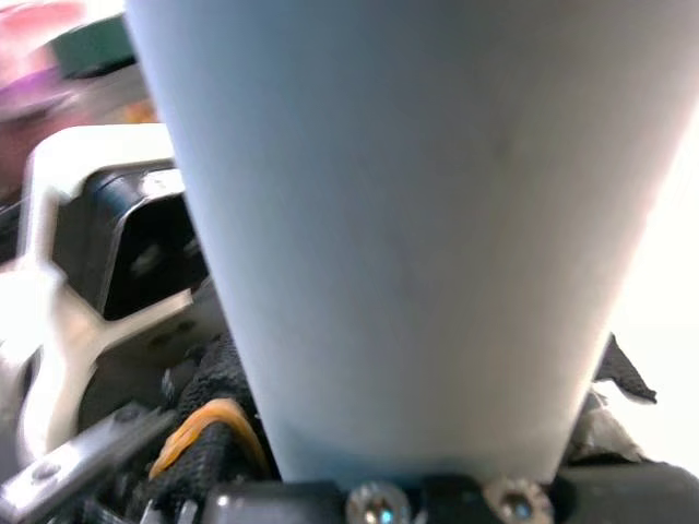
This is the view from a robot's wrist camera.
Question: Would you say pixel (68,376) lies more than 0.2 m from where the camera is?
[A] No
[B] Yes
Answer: A

